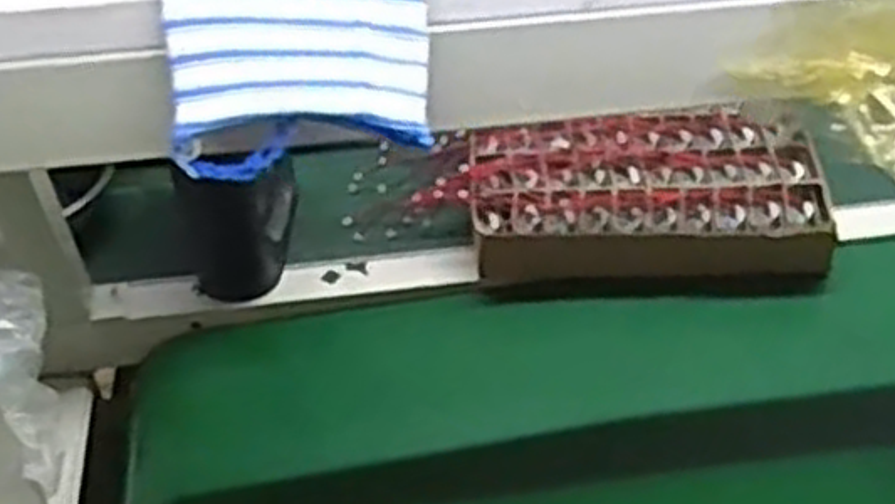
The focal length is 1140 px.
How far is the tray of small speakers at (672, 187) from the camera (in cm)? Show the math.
Opposite edges: (467, 201), (829, 194)
Actual size ≈ 32.7 cm
Size in pixels = √((829 − 467)² + (201 − 194)²) = 362 px
Distance = focal length × actual size ÷ size in pixels = 1140 × 32.7 ÷ 362 = 103.0 cm
